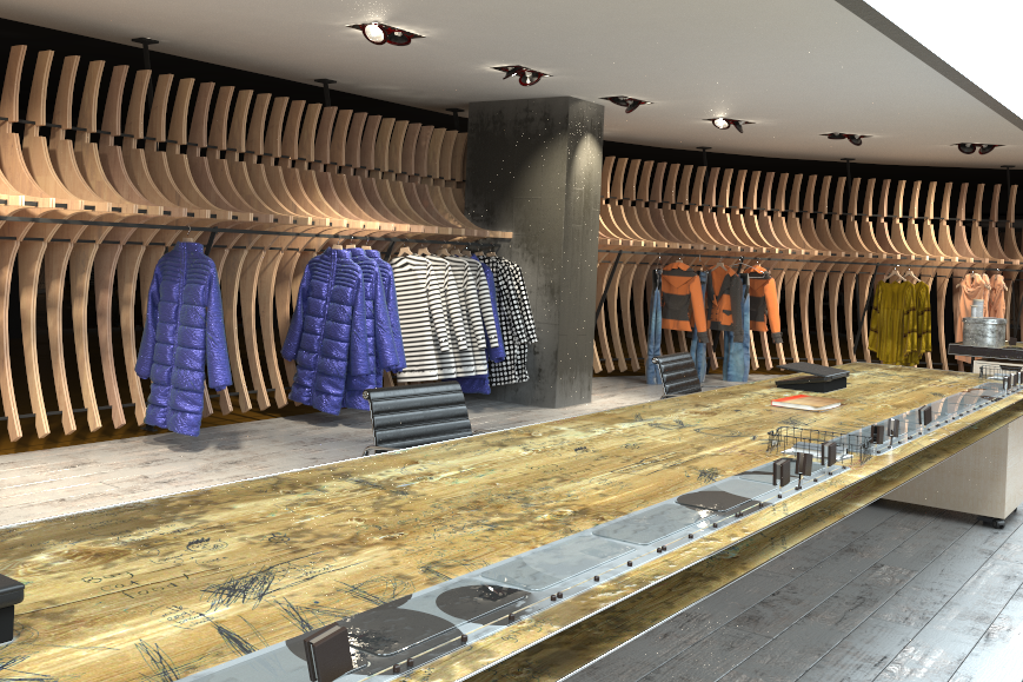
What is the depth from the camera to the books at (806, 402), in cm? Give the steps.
Edges: (771, 401), (840, 403)
Actual span across the line of sight ≈ 30.4 cm
Span in pixels = √((840 − 771)² + (403 − 401)²) = 69 px
Focal length ≈ 1040 px
Distance = focal length × actual span ÷ span in pixels = 1040 × 30.4 ÷ 69 = 458.2 cm
